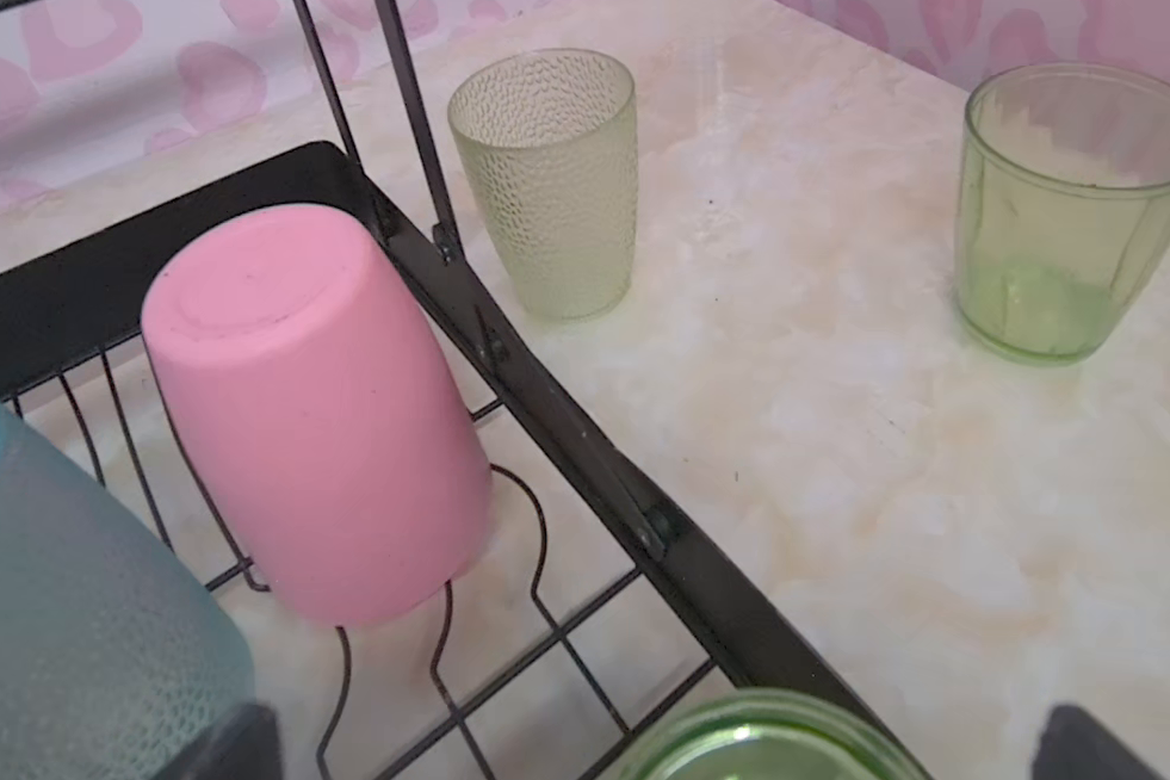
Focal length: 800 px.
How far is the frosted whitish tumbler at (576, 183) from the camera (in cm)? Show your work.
True size ≈ 6.8 cm
Edges: (470, 186), (638, 182)
Size in the image = √((638 − 470)² + (186 − 182)²) = 168 px
Depth = focal length × true size / size in the image = 800 × 6.8 / 168 = 32.4 cm
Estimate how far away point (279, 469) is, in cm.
20.5
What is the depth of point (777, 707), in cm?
13.4
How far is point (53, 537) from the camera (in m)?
0.174
